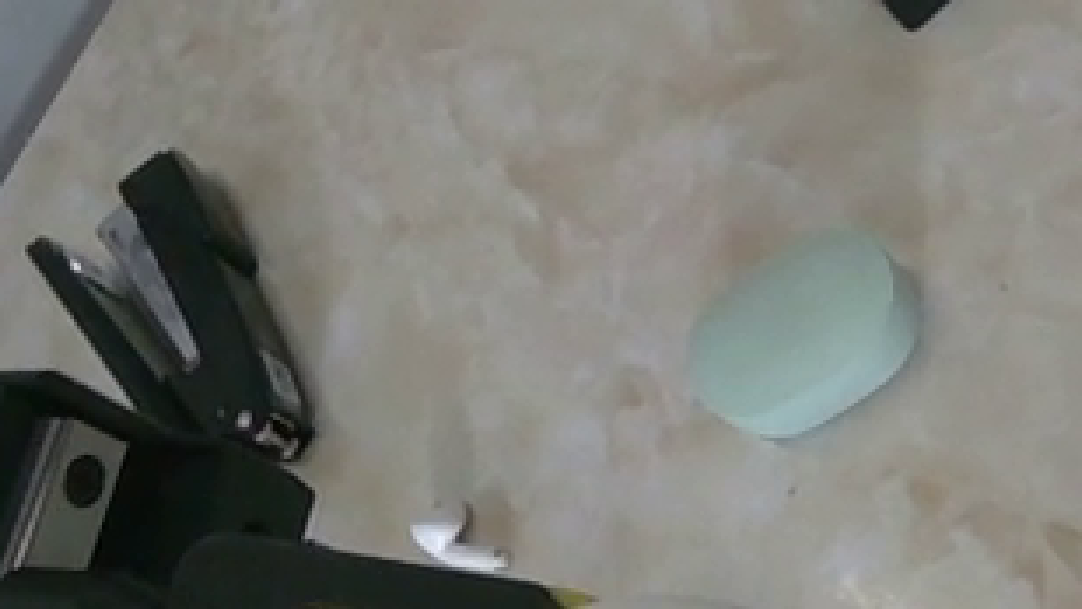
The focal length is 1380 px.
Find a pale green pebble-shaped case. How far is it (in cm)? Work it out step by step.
Pixel: (803, 334)
Opposite edges: (707, 406), (903, 266)
Size in the image = √((903 - 707)² + (406 - 266)²) = 241 px
Physical size ≈ 6.1 cm
Distance from the camera = focal length × physical size / size in the image = 1380 × 6.1 / 241 = 34.9 cm
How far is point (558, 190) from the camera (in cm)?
43.1
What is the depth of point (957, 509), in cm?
32.9
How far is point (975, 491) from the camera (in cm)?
32.8
